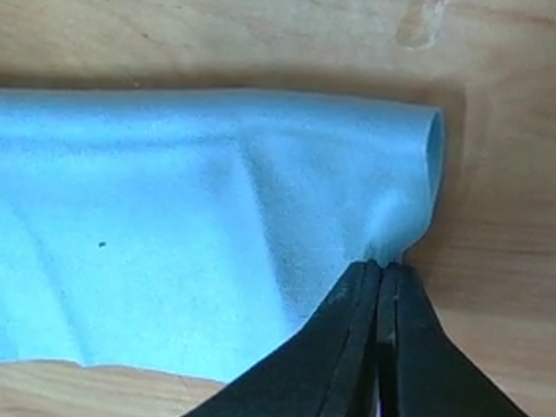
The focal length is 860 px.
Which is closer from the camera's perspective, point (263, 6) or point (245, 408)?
point (245, 408)

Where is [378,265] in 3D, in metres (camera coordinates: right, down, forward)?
(0.017, 0.009, 0.140)

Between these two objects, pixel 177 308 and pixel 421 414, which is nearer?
pixel 421 414

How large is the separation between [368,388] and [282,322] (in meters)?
0.064

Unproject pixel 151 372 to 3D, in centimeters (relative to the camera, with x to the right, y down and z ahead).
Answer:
(-2.6, 3.5, 18.9)

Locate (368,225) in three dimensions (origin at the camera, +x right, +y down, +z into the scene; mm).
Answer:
(15, 3, 140)

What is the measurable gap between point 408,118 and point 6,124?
0.073m

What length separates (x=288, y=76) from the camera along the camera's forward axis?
0.444 ft

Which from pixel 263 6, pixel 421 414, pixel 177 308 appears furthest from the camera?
pixel 177 308

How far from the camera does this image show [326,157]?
0.136 meters

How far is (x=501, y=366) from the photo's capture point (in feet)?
0.498

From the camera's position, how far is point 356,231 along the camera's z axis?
0.466 feet

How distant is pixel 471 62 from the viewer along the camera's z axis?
0.400ft

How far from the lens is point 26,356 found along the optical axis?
0.199 meters

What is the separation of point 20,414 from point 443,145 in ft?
0.449

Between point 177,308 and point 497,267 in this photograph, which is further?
point 177,308

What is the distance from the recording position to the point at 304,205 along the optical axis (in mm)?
143

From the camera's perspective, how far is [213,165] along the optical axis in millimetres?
145

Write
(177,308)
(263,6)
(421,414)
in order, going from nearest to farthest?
1. (421,414)
2. (263,6)
3. (177,308)

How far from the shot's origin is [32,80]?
0.515 ft

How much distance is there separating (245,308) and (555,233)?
2.40 inches

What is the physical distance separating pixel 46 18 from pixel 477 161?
0.247 feet
